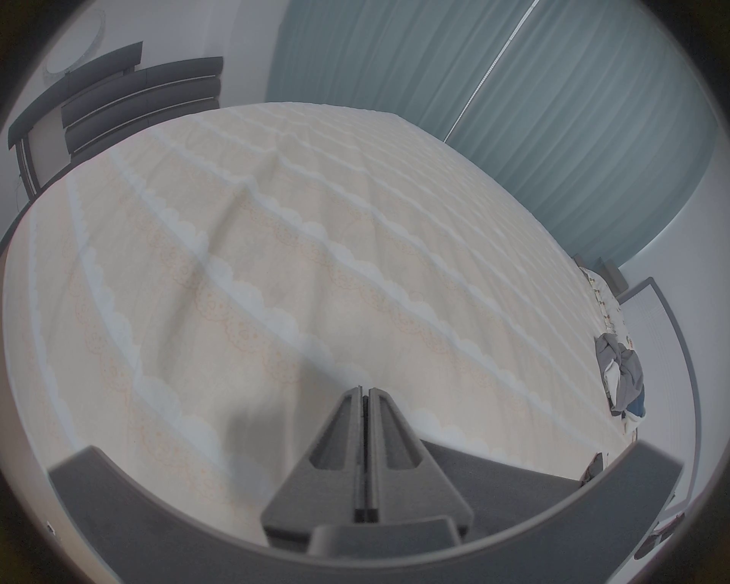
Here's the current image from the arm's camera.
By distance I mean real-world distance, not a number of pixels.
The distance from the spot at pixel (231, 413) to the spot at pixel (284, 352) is 4.5 centimetres.
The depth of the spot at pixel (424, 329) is 15.2 centimetres.
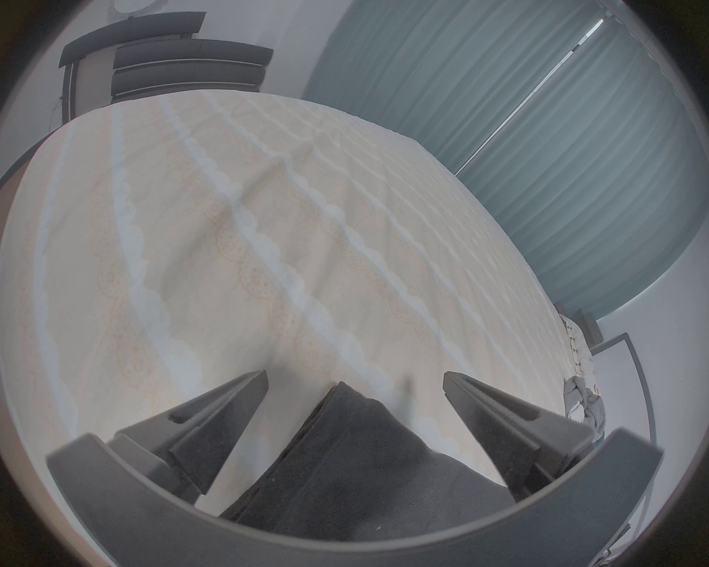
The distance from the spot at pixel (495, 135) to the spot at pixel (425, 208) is 119.5 centimetres.
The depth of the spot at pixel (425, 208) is 30.8 centimetres.
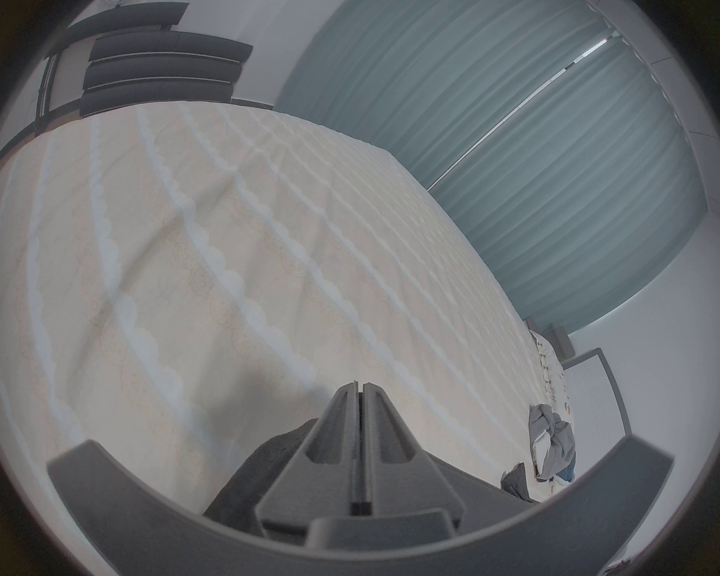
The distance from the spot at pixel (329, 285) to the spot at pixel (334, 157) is 36.8 centimetres.
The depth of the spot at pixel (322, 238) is 22.8 centimetres.
